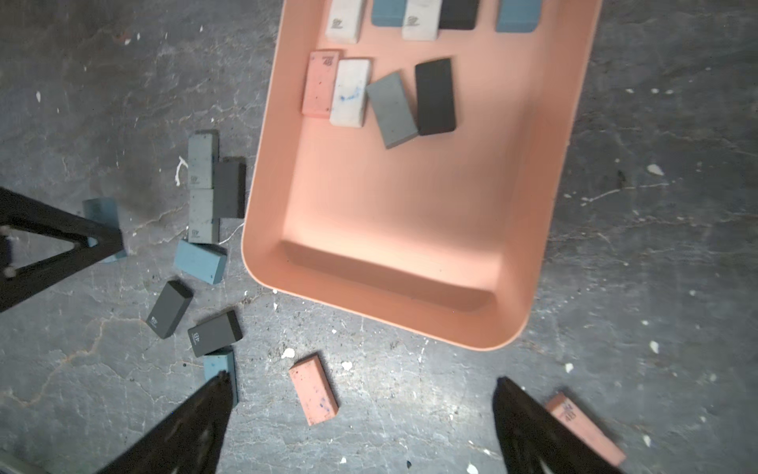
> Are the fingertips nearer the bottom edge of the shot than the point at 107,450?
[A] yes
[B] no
[B]
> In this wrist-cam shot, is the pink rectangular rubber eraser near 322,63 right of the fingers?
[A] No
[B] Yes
[A]
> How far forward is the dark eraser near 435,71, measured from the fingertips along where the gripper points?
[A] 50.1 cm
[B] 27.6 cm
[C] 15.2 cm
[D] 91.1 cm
[C]
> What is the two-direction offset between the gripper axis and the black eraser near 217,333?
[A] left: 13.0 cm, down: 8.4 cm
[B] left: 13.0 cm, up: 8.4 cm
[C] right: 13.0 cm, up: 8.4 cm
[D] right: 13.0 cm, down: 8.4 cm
[A]
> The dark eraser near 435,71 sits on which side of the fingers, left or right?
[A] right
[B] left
[A]
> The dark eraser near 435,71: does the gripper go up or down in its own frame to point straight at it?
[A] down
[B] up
[B]
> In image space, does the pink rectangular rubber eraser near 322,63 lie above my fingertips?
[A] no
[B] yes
[B]
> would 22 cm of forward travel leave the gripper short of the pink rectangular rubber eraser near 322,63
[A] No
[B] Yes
[A]
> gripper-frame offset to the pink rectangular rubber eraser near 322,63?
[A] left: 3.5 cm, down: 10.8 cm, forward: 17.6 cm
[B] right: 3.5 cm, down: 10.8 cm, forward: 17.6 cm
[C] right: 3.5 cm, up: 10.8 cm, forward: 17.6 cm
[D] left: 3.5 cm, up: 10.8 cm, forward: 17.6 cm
[D]
